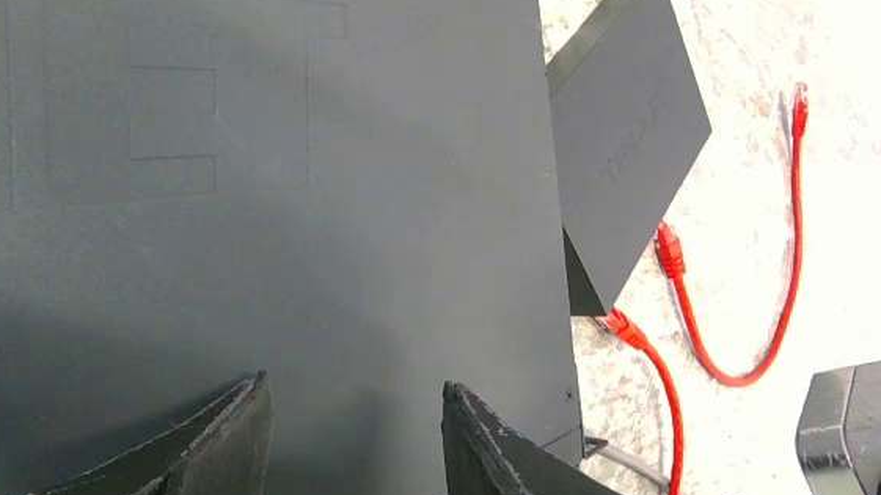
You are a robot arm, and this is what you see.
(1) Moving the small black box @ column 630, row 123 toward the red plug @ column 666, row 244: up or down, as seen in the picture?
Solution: down
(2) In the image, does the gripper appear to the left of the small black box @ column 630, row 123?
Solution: yes
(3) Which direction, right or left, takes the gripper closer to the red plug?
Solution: right
